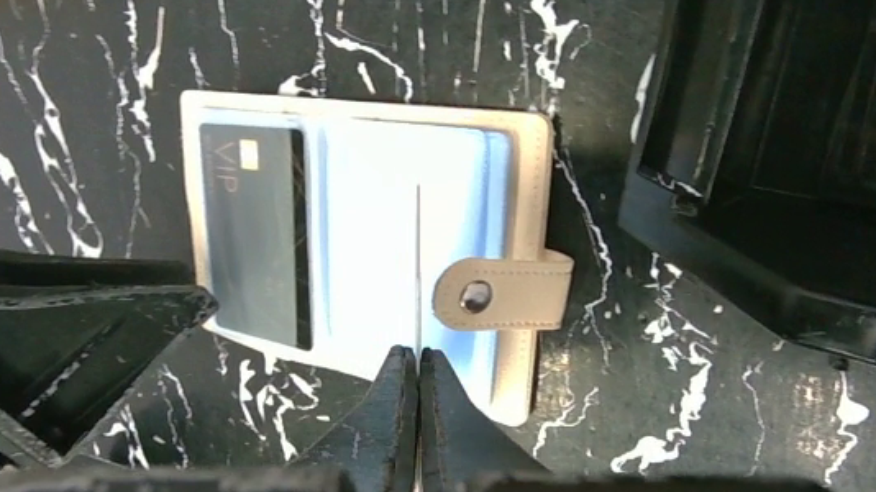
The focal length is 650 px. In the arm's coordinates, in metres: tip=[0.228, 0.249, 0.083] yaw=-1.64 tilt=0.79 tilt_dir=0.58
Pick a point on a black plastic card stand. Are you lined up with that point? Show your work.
Black plastic card stand: at (788, 179)
Going straight down, the gripper lands at: (496, 321)
Error right in the picture: about 0.066 m
Error up in the picture: about 0.041 m
Picture right, in the arm's axes = (cos(yaw), sin(yaw)) = (cos(-1.64), sin(-1.64)) = (-0.069, -0.998)
Picture up, in the arm's axes = (-sin(yaw), cos(yaw)) = (0.998, -0.069)
Move = error right * picture right + error up * picture up = 0.066 * (-0.069, -0.998) + 0.041 * (0.998, -0.069) = (0.036, -0.069) m
Target = tip + move = (0.228, 0.249) + (0.036, -0.069) = (0.264, 0.180) m
Distance to move = sqrt(0.036^2 + (-0.069)^2) = 0.078 m
Lined up (within 0.02 m)? 0.078 >= 0.02, so no
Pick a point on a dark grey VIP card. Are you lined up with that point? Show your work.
Dark grey VIP card: at (251, 163)
Going straight down, the gripper lands at: (496, 321)
Error right in the picture: about -0.113 m
Error up in the picture: about 0.039 m
Picture right, in the arm's axes = (cos(yaw), sin(yaw)) = (cos(-1.64), sin(-1.64)) = (-0.069, -0.998)
Picture up, in the arm's axes = (-sin(yaw), cos(yaw)) = (0.998, -0.069)
Move = error right * picture right + error up * picture up = -0.113 * (-0.069, -0.998) + 0.039 * (0.998, -0.069) = (0.047, 0.110) m
Target = tip + move = (0.228, 0.249) + (0.047, 0.110) = (0.275, 0.359) m
Distance to move = sqrt(0.047^2 + 0.110^2) = 0.120 m
Lined up (within 0.02 m)? 0.120 >= 0.02, so no
